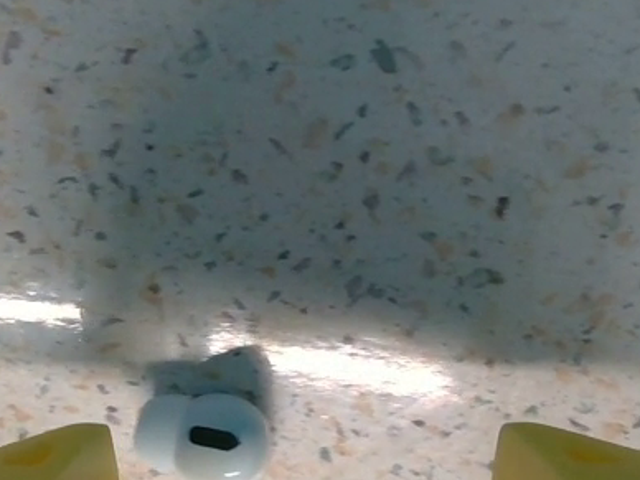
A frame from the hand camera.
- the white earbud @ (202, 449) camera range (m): 0.10
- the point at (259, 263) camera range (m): 0.10
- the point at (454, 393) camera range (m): 0.11
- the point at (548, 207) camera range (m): 0.10
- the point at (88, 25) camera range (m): 0.09
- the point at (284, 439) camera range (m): 0.11
